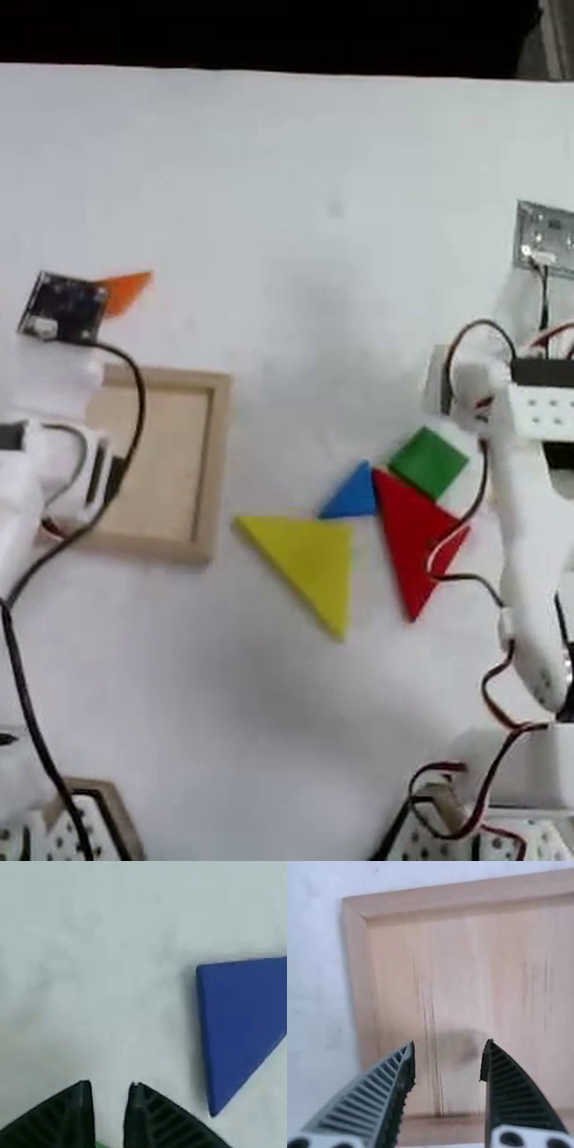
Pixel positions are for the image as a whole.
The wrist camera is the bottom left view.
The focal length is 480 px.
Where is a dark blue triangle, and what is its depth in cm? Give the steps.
Location: (260, 1016)
Opposite edges: (203, 964), (285, 1035)
Size in pixels = √((285 − 203)² + (1035 − 964)²) = 108 px
Physical size ≈ 3.3 cm
Distance = focal length × physical size ÷ size in pixels = 480 × 3.3 ÷ 108 = 14.7 cm
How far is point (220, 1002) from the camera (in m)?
0.149
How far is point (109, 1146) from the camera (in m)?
0.155
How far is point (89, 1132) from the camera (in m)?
0.126
